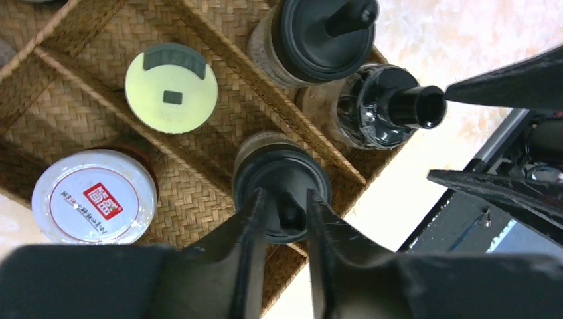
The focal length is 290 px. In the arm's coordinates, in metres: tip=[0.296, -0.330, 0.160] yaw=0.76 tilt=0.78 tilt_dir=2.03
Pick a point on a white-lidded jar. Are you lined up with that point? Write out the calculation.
White-lidded jar: pixel (94, 199)
Spot straight below the gripper: (286, 196)
Offset right in the image ≈ -0.101 m
Offset up in the image ≈ -0.005 m
Image right, in the arm's axes = (cos(yaw), sin(yaw)) = (cos(0.76), sin(0.76)) = (0.725, 0.689)
Image up, in the arm's axes = (-sin(yaw), cos(yaw)) = (-0.689, 0.725)
Move = offset right × image right + offset up × image up = -0.101 × (0.725, 0.689) + (-0.005) × (-0.689, 0.725) = (-0.070, -0.073) m
Goal = tip + move = (0.296, -0.330) + (-0.070, -0.073) = (0.226, -0.403) m
Distance to move = √((-0.070)² + (-0.073)²) = 0.101 m
Lined up (within 0.02 m)? 0.101 ≥ 0.02, so no
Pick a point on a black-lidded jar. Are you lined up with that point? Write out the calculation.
Black-lidded jar: pixel (376, 106)
Spot straight below the gripper: (286, 196)
Offset right in the image ≈ 0.069 m
Offset up in the image ≈ 0.049 m
Image right, in the arm's axes = (cos(yaw), sin(yaw)) = (cos(0.76), sin(0.76)) = (0.725, 0.689)
Image up, in the arm's axes = (-sin(yaw), cos(yaw)) = (-0.689, 0.725)
Move = offset right × image right + offset up × image up = 0.069 × (0.725, 0.689) + 0.049 × (-0.689, 0.725) = (0.016, 0.083) m
Goal = tip + move = (0.296, -0.330) + (0.016, 0.083) = (0.312, -0.247) m
Distance to move = √(0.016² + 0.083²) = 0.085 m
Lined up (within 0.02 m)? 0.085 ≥ 0.02, so no
